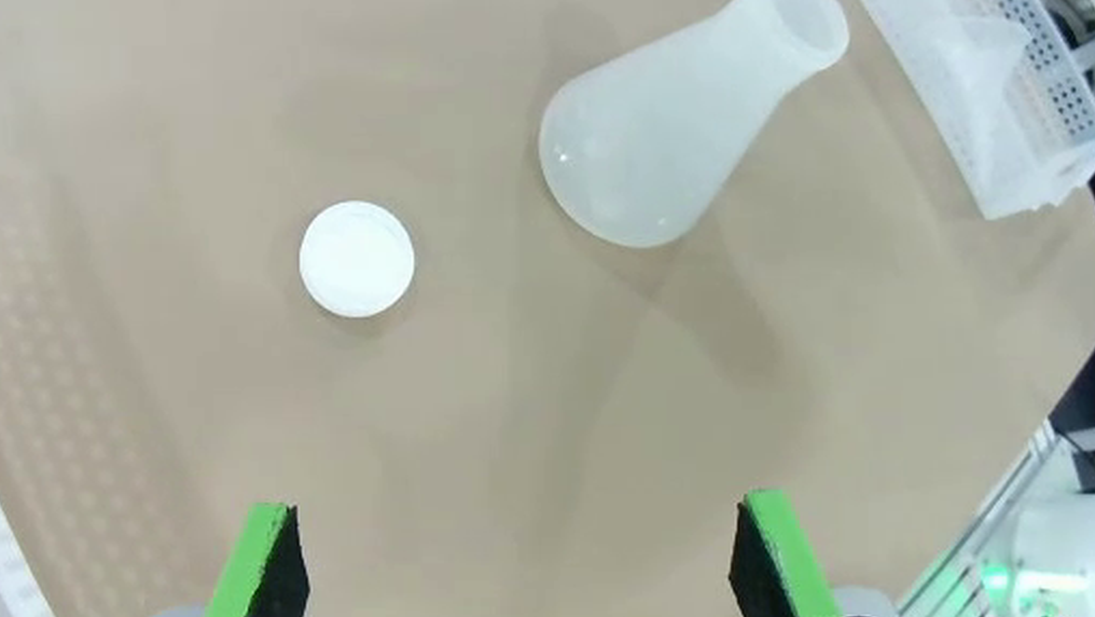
Measure the straight-line distance from the white cap at 358,249 to the white basket at 990,102. (in cm) Write numbers in words.
=> forty-eight centimetres
How broad is the white cap? (in cm) Write numbers in words.
=> five centimetres
At what distance from the camera does the white basket at 990,102 appear? (in cm) Write numbers in words.
=> fifty-one centimetres
What depth would a depth sensor at the camera report for the white cap? (in cm) Write numbers in words.
=> thirty-six centimetres
